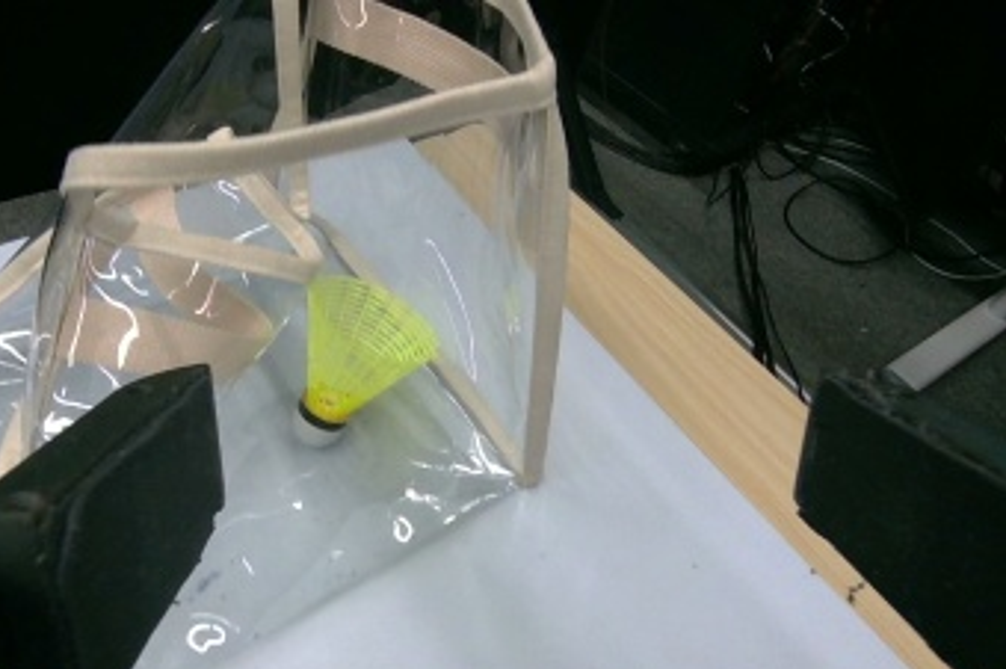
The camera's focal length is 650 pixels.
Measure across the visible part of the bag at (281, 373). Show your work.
True span ≈ 23.4 cm
Edges: (133, 113), (389, 563)
Apparent span = sqrt((389 - 133)^2 + (563 - 113)^2) = 518 px
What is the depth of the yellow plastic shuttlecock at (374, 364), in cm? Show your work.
True span ≈ 4.9 cm
Edges: (308, 358), (414, 369)
Apparent span = sqrt((414 - 308)^2 + (369 - 358)^2) = 107 px
Distance = focal length * true span / apparent span = 650 * 4.9 / 107 = 29.8 cm
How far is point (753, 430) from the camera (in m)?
0.378
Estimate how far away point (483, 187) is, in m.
0.460
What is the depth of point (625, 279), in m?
0.446
